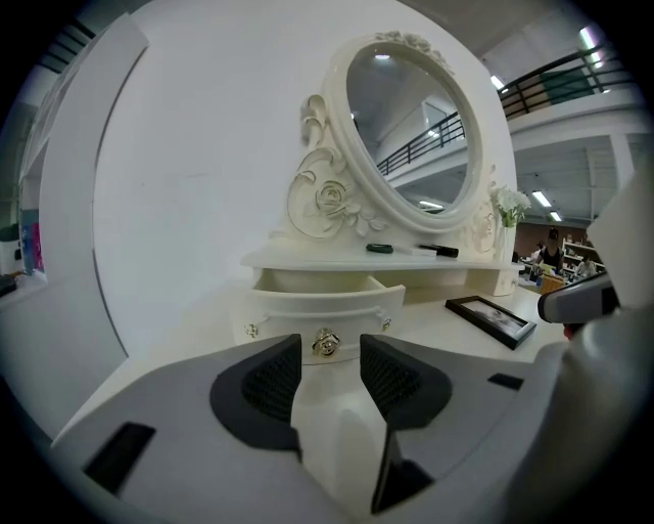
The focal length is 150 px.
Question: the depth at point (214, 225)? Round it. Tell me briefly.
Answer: 29 cm from the camera.

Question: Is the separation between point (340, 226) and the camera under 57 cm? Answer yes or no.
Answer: Yes.

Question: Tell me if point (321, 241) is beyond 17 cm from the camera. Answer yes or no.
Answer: Yes.

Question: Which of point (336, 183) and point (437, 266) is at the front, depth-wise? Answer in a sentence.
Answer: Point (437, 266) is closer.

